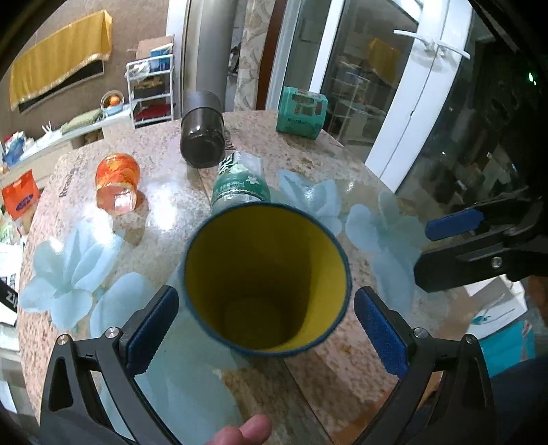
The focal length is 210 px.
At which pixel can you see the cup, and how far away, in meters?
[267, 277], 0.158 meters

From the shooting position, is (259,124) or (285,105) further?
(259,124)

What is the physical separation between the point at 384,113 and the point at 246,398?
9.246 feet

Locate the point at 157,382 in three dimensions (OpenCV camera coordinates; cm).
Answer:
(-9.6, 13.2, 12.4)

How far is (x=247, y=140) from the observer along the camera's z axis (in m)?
0.376

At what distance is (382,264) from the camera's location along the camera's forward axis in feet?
0.797

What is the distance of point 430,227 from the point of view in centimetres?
14.5

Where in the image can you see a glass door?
(394, 86)

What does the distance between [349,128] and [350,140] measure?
170 millimetres

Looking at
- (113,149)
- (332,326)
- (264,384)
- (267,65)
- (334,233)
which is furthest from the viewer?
(267,65)

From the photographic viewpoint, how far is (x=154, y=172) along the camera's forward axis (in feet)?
0.929

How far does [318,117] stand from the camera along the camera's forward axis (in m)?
0.366

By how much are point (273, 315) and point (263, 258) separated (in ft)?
0.240

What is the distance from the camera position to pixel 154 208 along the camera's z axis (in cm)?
24.0

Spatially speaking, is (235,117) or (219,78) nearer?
(235,117)

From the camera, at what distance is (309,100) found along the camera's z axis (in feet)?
1.155

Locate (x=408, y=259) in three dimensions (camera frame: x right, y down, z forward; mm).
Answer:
(201, 46, 256)

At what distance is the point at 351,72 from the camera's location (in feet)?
4.827

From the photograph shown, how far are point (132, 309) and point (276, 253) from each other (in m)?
0.152
